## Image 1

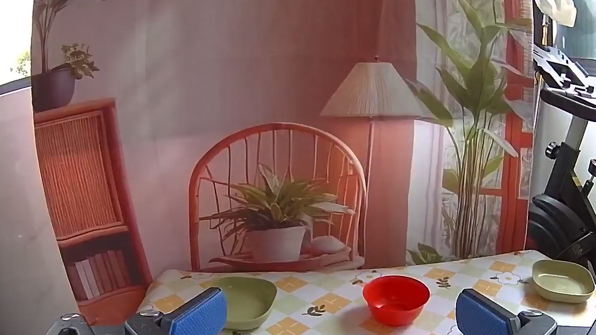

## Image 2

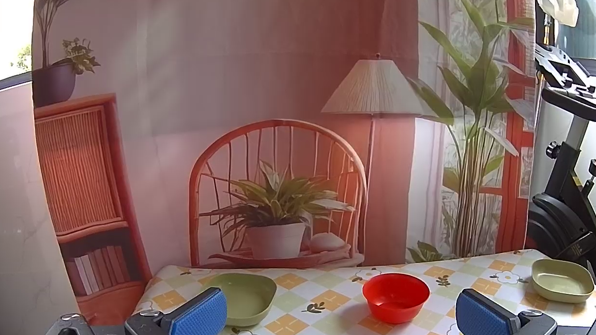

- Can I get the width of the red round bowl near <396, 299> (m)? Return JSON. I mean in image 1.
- {"value_m": 0.113}
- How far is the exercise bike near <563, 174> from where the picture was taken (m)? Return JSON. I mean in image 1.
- {"value_m": 0.965}
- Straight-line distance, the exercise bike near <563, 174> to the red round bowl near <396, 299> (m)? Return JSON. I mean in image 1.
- {"value_m": 0.714}
